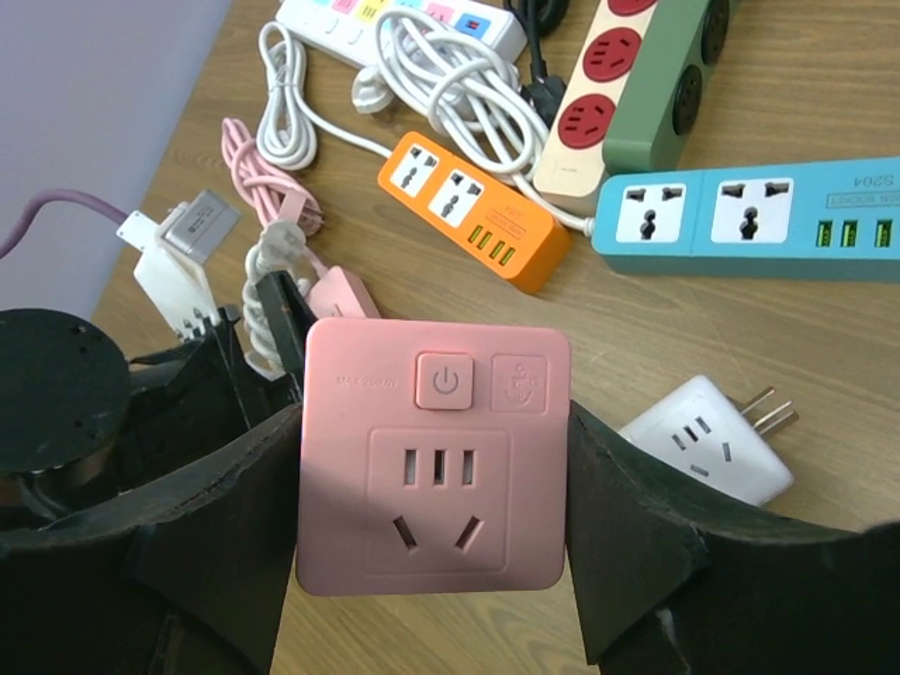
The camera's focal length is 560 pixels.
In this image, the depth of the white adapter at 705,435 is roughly 23.6 cm.
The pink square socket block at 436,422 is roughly 5.8 cm across.
